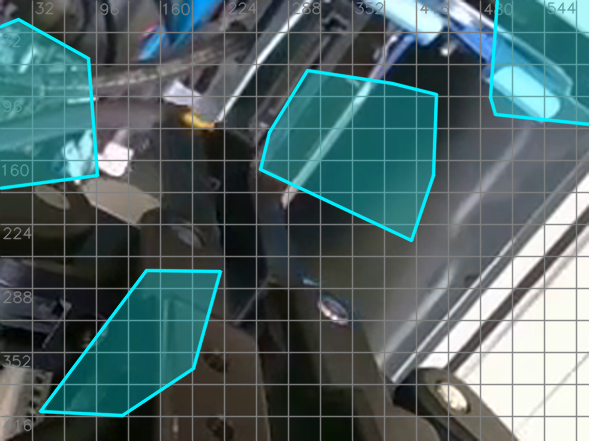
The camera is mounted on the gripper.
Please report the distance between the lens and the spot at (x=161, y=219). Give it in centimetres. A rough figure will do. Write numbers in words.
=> Twelve centimetres.
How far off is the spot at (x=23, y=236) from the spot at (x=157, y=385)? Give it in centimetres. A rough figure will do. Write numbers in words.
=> Three centimetres.
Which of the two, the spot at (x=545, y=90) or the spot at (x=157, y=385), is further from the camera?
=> The spot at (x=545, y=90).
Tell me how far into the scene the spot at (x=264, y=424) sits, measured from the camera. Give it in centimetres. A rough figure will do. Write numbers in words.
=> Nine centimetres.
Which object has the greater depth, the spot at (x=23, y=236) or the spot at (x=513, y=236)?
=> The spot at (x=513, y=236).
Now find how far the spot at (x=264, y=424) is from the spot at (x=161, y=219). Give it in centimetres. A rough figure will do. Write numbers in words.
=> Four centimetres.
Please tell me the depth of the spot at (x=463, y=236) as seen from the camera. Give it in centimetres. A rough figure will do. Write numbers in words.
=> Twenty-three centimetres.
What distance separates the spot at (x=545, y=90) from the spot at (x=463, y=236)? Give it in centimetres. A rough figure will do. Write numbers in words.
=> Five centimetres.
